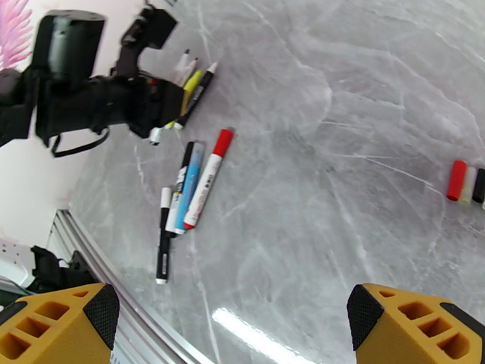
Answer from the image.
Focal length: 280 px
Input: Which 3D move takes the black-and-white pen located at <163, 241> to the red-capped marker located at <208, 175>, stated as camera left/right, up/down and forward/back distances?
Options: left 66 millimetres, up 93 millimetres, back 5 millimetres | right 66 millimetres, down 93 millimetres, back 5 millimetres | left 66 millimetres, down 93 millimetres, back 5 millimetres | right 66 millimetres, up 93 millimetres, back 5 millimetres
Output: right 66 millimetres, up 93 millimetres, back 5 millimetres
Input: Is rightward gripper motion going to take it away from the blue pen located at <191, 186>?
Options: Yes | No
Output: Yes
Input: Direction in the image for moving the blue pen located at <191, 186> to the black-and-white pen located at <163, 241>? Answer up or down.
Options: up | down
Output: down
